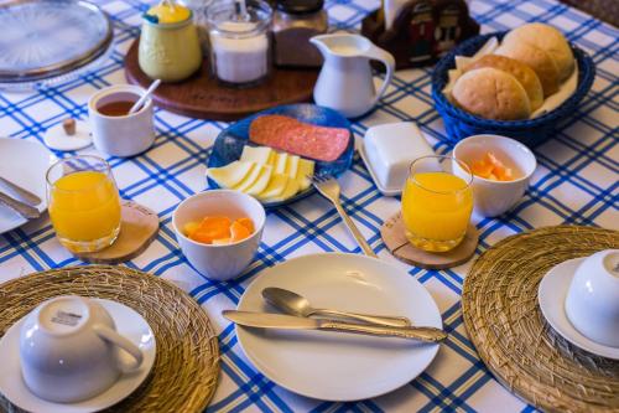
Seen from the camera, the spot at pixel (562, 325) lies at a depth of 3.6ft.
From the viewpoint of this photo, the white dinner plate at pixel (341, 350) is 3.6ft away.
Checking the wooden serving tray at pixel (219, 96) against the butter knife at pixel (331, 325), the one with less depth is the butter knife.
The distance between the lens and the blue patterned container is 4.3ft.
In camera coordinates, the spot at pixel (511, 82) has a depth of 4.3ft.
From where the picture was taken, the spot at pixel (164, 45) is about 4.7ft away.
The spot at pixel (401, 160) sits 4.2ft from the camera.
